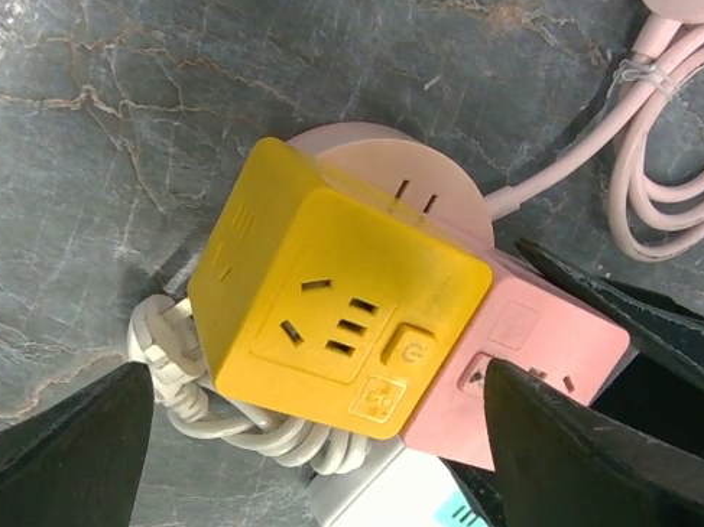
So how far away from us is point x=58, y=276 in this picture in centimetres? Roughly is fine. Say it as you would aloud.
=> Twenty-one centimetres.
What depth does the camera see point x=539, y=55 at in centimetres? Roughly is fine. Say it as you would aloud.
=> Twenty-five centimetres.
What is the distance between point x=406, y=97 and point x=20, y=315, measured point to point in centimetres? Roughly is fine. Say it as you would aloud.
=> Sixteen centimetres.
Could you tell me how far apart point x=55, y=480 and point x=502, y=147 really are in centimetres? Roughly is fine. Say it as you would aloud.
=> Twenty-one centimetres.
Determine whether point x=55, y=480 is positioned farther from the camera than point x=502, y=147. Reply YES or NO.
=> NO.
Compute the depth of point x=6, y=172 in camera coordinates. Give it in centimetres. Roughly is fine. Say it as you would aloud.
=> Twenty centimetres.
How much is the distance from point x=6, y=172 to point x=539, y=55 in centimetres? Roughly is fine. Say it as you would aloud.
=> Twenty centimetres.
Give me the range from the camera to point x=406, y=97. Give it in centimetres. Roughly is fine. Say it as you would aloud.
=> Twenty-four centimetres.
